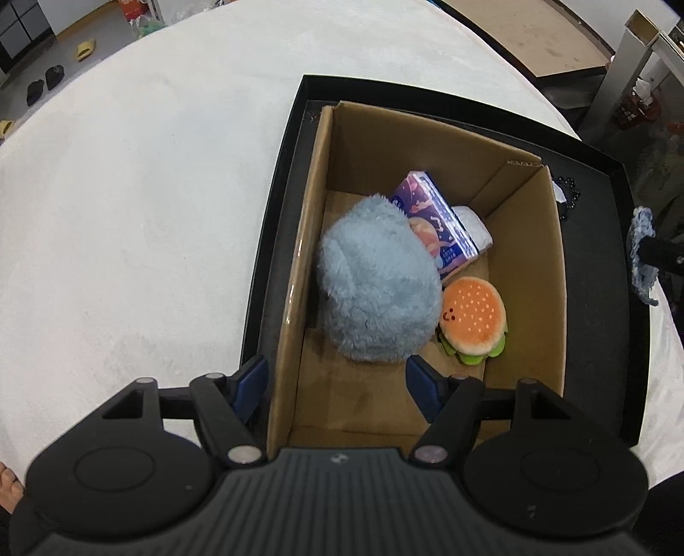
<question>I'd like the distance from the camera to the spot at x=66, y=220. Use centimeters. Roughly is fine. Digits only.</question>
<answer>25</answer>
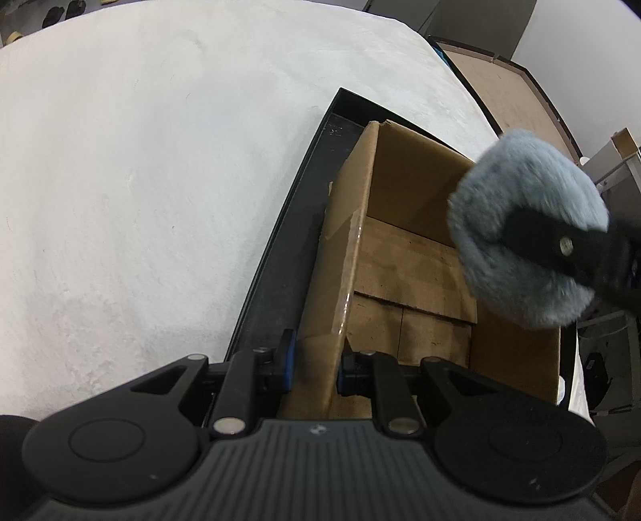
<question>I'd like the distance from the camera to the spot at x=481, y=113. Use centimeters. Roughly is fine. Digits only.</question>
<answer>41</answer>
